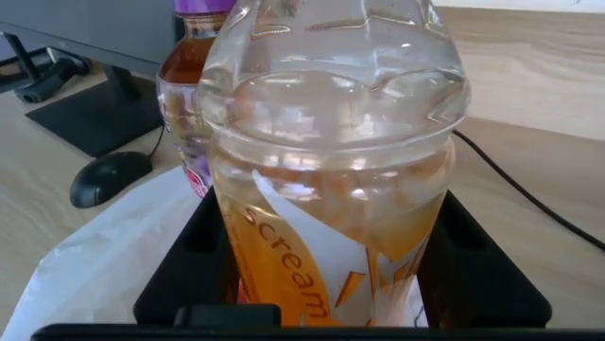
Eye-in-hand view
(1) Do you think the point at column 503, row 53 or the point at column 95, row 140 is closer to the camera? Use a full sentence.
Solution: Weighing the point at column 503, row 53 against the point at column 95, row 140 for camera distance, the nearer is the point at column 503, row 53.
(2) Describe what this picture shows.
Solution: A clear container with an orange lower part is held up close between black gripper jaws, with a purple-capped bottle, a black computer mouse, part of a monitor and some white sheet-like material on a desk behind it.
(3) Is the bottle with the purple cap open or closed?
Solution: Closed
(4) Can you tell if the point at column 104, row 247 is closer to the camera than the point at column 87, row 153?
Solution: yes
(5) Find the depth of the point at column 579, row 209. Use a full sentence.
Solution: The camera sees the point at column 579, row 209 at a depth of 271 millimetres.
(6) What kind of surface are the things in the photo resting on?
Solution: They are on a light wood-look desk or tabletop.
